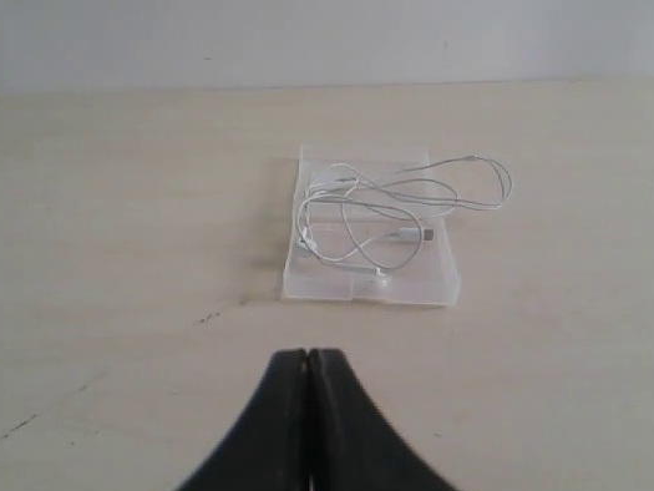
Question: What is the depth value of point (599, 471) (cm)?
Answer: 30.2

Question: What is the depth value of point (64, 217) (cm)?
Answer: 45.2

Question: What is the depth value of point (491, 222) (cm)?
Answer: 46.6

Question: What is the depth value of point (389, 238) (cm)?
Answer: 44.0

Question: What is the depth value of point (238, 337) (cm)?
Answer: 36.1

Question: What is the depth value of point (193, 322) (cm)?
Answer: 36.9

